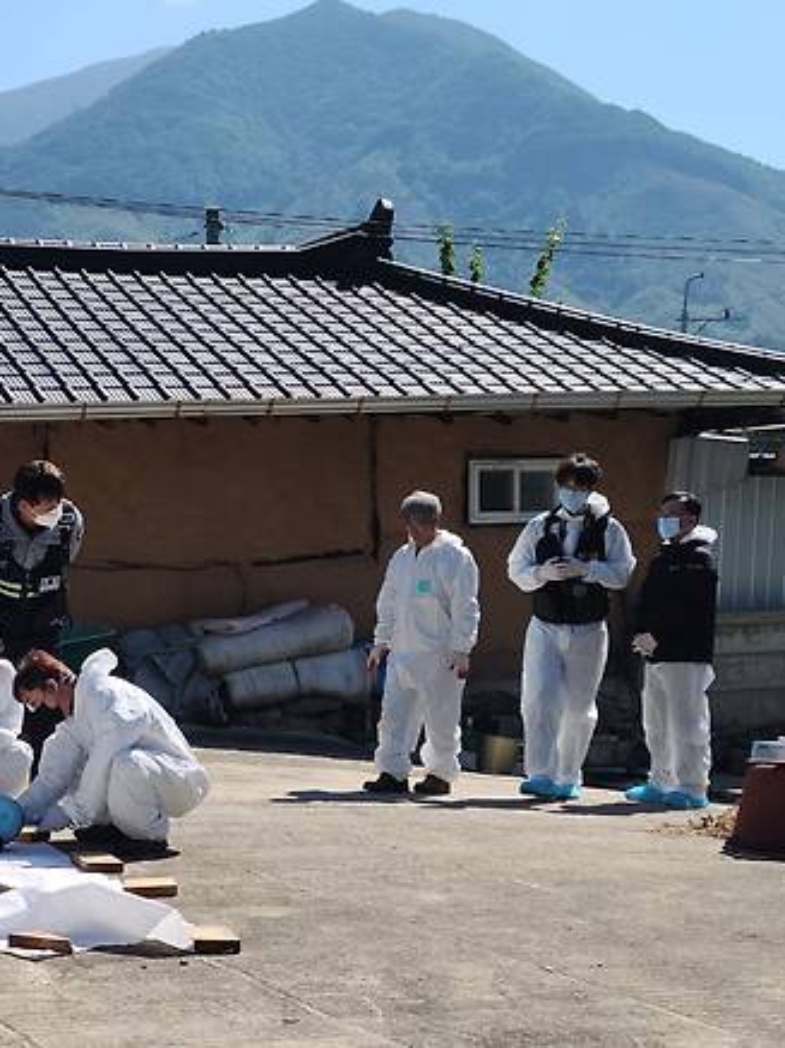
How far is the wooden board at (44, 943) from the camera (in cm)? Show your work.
Edges: (7, 940), (73, 945)
Actual size ≈ 21.1 cm
Apparent size = √((73 - 7)² + (945 - 940)²) = 66 px
Focal length ≈ 1980 px
Distance from the camera = focal length · actual size / apparent size = 1980 · 21.1 / 66 = 633.0 cm
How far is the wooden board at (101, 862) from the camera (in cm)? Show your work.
Edges: (72, 862), (125, 865)
Actual size ≈ 19.6 cm
Apparent size = √((125 - 72)² + (865 - 862)²) = 53 px
Distance from the camera = focal length · actual size / apparent size = 1980 · 19.6 / 53 = 732.2 cm
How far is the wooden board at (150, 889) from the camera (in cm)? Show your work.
Edges: (123, 887), (178, 887)
Actual size ≈ 20.0 cm
Apparent size = 178 - 123 = 55 px
Distance from the camera = focal length · actual size / apparent size = 1980 · 20.0 / 55 = 720.0 cm
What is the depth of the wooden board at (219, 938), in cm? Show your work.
Edges: (192, 940), (241, 940)
Actual size ≈ 15.9 cm
Apparent size = 241 - 192 = 49 px
Distance from the camera = focal length · actual size / apparent size = 1980 · 15.9 / 49 = 642.5 cm
